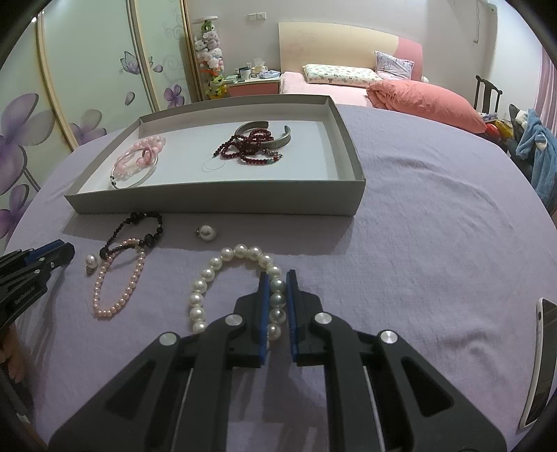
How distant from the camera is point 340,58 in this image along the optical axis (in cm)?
146.9

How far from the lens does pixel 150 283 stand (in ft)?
0.422

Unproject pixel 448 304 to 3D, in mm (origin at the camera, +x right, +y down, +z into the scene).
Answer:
(116, 53, 104)

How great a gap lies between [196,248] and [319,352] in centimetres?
11.3

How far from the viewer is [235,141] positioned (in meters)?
0.225

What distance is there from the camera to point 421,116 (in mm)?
809

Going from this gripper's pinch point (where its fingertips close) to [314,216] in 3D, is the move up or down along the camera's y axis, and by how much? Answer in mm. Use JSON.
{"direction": "up", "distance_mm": 45}

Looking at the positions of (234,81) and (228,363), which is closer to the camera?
(228,363)

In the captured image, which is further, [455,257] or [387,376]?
[455,257]

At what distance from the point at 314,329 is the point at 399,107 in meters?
1.155

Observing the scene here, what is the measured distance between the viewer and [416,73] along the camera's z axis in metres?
1.378

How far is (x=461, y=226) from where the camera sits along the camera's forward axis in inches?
5.67

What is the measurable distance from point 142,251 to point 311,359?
144mm

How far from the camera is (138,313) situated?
0.114 meters

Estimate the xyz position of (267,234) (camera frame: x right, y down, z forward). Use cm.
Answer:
(-0.7, 0.6, 15.1)

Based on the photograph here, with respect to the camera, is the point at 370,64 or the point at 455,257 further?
the point at 370,64

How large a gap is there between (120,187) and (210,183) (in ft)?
0.520

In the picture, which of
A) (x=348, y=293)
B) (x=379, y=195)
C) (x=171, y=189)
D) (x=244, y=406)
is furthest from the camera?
(x=379, y=195)

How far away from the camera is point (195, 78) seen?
5.401ft

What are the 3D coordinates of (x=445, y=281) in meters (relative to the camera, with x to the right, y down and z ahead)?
(0.121, 0.040, 0.115)

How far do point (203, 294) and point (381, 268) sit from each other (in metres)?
0.116

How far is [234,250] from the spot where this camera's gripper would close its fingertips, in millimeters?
37

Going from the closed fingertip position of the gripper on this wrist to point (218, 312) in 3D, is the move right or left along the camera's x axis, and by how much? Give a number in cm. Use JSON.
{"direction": "left", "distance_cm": 3.6}

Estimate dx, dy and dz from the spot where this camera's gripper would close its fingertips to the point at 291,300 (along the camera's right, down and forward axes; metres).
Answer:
(0.005, -0.003, -0.037)

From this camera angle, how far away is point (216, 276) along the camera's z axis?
0.434ft

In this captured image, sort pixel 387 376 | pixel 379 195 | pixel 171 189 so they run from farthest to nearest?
pixel 379 195 > pixel 171 189 > pixel 387 376

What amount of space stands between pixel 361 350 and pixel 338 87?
1725mm
